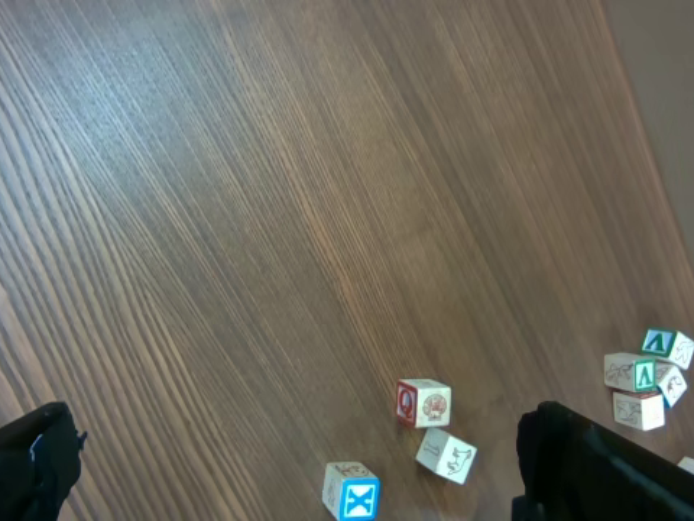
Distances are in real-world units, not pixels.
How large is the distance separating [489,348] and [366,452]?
142 millimetres

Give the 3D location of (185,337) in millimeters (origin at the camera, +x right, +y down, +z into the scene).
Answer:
(-110, 53, 311)

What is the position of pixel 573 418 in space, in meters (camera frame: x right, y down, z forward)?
(0.040, 0.028, 0.086)

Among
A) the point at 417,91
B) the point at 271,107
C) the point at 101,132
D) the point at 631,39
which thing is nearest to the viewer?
the point at 101,132

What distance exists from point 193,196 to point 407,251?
17.4 centimetres

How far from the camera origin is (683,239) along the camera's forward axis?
534mm

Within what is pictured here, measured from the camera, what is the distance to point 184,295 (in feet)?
1.020

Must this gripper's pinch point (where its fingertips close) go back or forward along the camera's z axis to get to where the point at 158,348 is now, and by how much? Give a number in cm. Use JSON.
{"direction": "forward", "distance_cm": 20.9}

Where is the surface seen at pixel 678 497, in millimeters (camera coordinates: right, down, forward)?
(42, 30, 63)

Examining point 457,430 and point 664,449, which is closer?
point 457,430

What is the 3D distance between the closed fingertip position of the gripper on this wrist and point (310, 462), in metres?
0.280

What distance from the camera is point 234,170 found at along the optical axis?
0.327 m

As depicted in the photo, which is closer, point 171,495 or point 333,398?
point 171,495

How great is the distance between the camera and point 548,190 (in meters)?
0.455

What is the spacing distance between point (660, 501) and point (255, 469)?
31.0cm

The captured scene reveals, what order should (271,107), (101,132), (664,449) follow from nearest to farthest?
(101,132), (271,107), (664,449)

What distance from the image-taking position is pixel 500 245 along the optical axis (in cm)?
43.0

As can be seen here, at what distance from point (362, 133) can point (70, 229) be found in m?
0.221

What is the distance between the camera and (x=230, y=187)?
0.325m

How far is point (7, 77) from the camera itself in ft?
0.878

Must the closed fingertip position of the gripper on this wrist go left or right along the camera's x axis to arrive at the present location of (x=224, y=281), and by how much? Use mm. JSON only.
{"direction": "left", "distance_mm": 76}

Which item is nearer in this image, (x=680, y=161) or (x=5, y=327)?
(x=5, y=327)

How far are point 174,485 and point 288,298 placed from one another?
14.9cm

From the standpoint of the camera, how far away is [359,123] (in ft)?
1.214

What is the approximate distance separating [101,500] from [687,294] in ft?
1.950

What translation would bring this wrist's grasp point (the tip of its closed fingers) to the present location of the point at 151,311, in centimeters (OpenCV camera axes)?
(-12.1, 0.0, 20.7)

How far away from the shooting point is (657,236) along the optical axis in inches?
20.43
